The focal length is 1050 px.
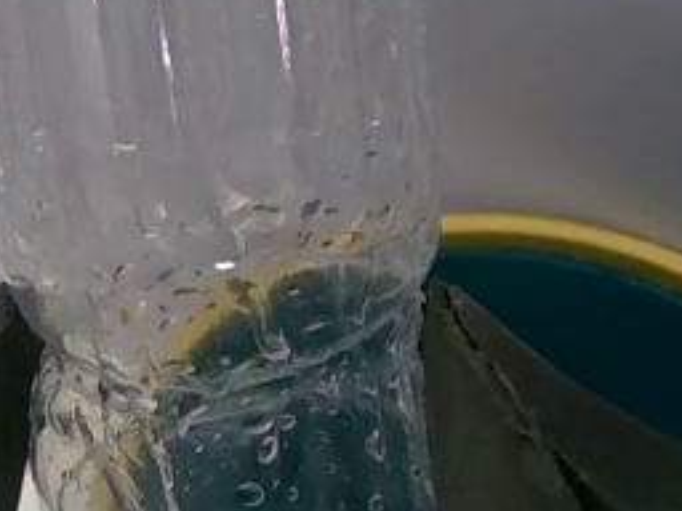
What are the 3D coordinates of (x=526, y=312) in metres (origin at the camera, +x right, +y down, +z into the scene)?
(0.070, 0.021, 0.402)

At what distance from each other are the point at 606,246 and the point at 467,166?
0.214 feet

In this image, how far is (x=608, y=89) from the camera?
0.361 meters

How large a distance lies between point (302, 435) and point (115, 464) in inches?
1.01

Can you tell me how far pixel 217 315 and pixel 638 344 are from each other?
0.882 ft

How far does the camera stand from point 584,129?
37.6cm

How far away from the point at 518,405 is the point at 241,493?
0.057 metres

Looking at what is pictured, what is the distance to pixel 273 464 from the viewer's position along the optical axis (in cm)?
14.5

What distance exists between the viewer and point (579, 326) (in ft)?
1.294

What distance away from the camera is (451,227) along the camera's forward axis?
15.88 inches

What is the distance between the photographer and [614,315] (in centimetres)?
38.4

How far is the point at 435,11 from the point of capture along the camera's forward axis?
381 mm

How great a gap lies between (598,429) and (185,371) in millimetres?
64

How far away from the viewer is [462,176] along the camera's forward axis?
16.58 inches

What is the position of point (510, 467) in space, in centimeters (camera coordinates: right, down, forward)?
(1.5, 1.9, 9.4)

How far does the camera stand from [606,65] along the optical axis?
1.168ft

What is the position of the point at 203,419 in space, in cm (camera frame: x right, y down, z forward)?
(-1.9, 2.2, 14.2)

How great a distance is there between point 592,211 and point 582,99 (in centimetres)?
4.7
